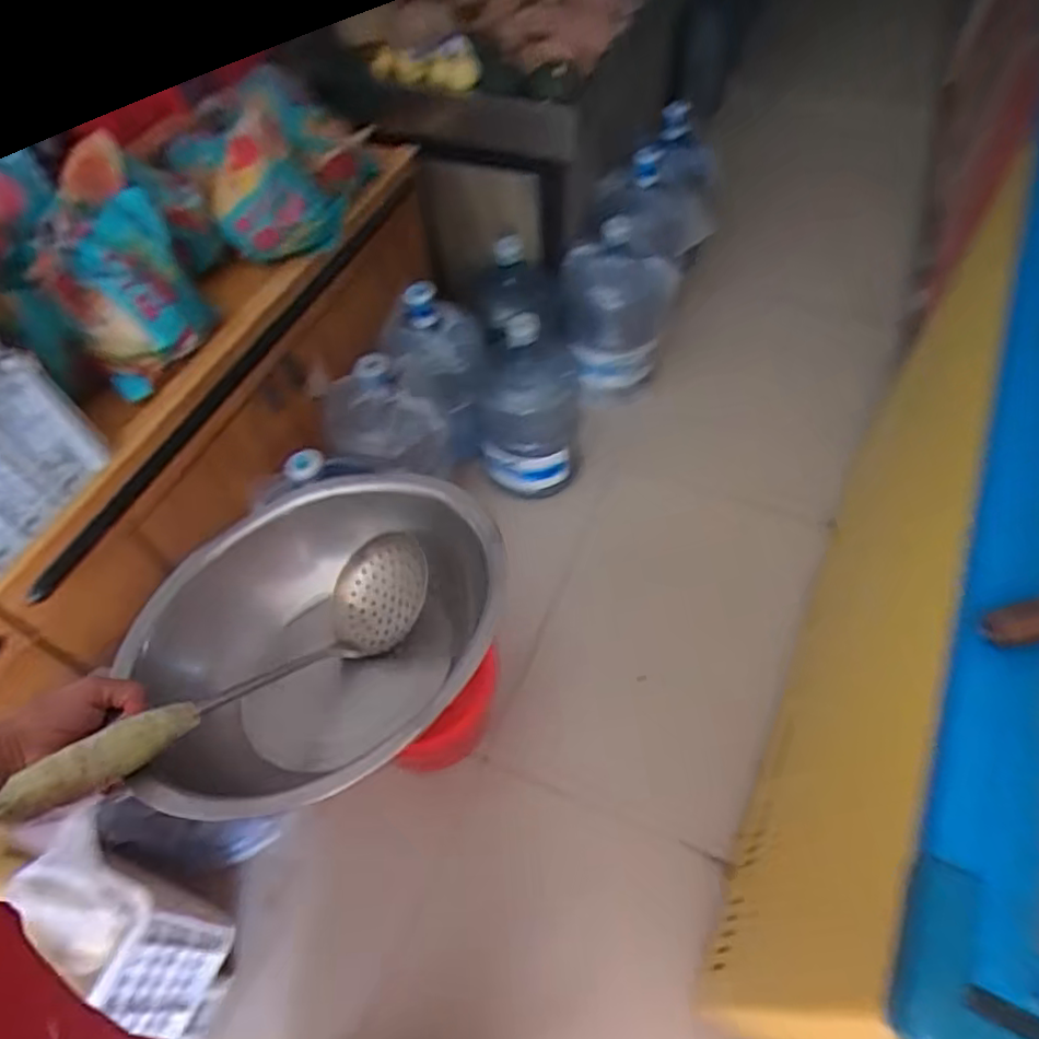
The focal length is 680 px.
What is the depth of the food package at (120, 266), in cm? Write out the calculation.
Edge pixels: (63, 162), (198, 347)
Actual size ≈ 33.9 cm
Size in the image = √((198 − 63)² + (347 − 162)²) = 229 px
Distance from the camera = focal length × actual size ÷ size in the image = 680 × 33.9 ÷ 229 = 100.7 cm
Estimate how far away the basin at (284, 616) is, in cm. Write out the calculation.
Edge pixels: (130, 782), (502, 558)
Actual size ≈ 35.0 cm
Size in the image = √((502 − 130)² + (782 − 558)²) = 434 px
Distance from the camera = focal length × actual size ÷ size in the image = 680 × 35.0 ÷ 434 = 54.8 cm
